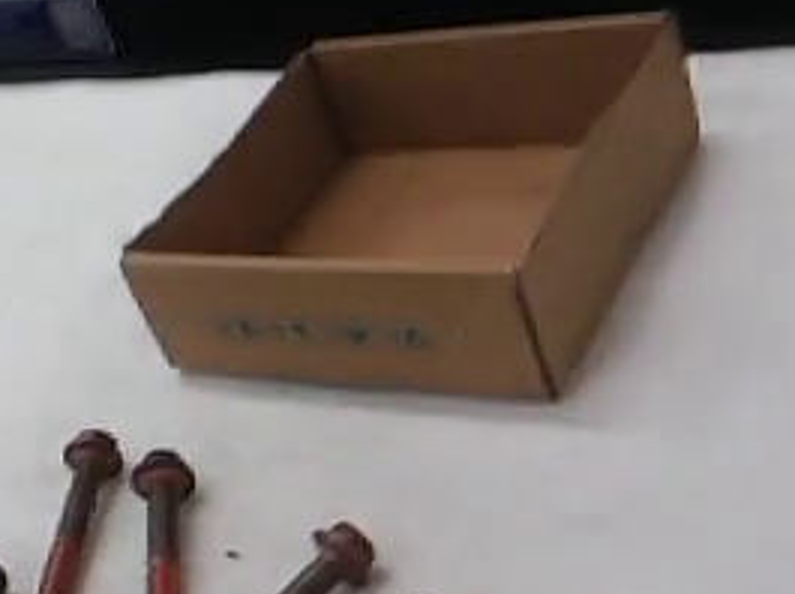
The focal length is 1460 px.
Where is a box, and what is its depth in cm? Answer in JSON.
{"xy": [349, 334], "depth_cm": 45.6}
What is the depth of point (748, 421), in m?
0.40
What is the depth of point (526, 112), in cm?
53.8
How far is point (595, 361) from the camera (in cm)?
43.9
